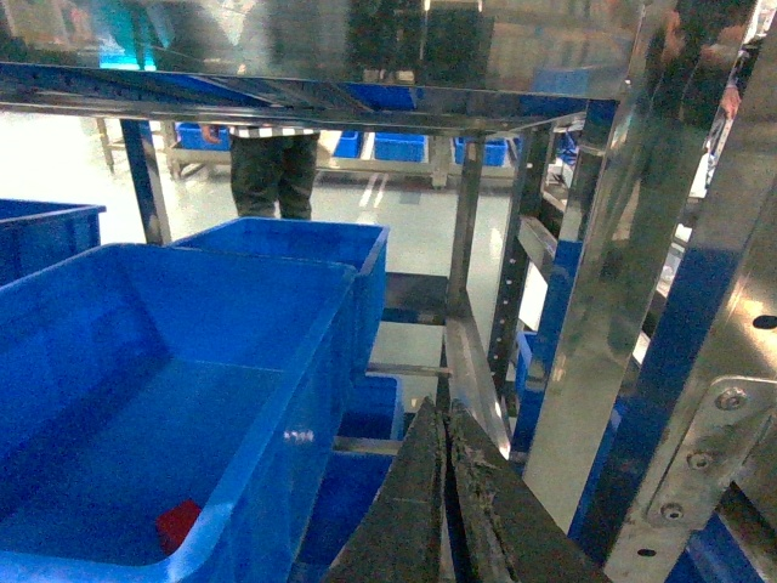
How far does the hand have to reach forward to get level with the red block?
0.173 m

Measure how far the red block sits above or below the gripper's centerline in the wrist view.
0.288 m down

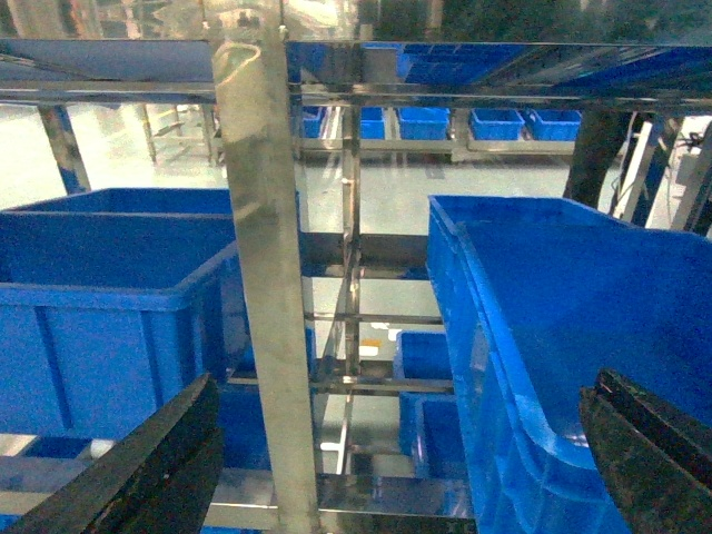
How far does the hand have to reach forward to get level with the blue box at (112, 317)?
0.259 m

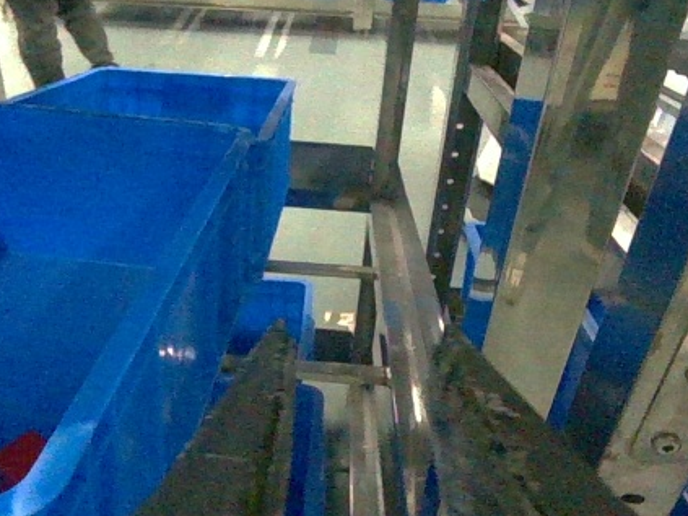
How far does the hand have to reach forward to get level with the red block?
0.192 m

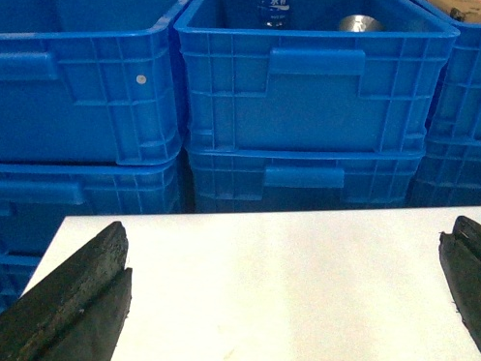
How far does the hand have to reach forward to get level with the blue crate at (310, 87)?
0.343 m

